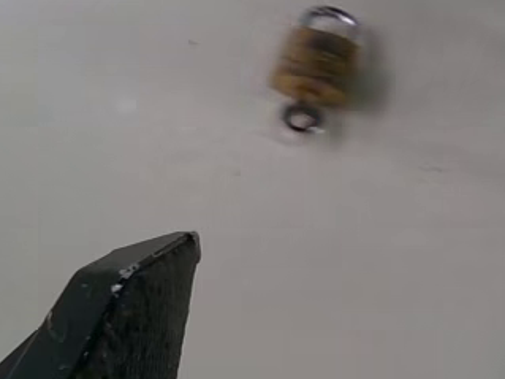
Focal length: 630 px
object width the brass padlock at pixel 318,61: 25 millimeters
